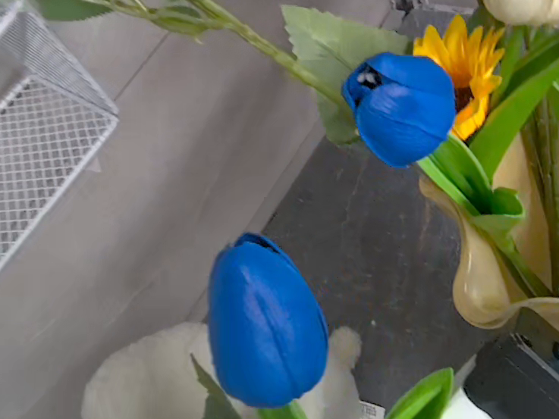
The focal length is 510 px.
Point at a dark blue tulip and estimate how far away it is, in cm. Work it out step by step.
Position in the image: (264, 323)
Opposite edges: (208, 320), (325, 320)
Size in the image = 325 - 208 = 117 px
Actual size ≈ 2.9 cm
Distance = focal length · actual size / size in the image = 510 · 2.9 / 117 = 12.6 cm
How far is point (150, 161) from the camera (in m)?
0.49
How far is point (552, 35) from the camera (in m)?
0.20
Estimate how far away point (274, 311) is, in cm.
12.4
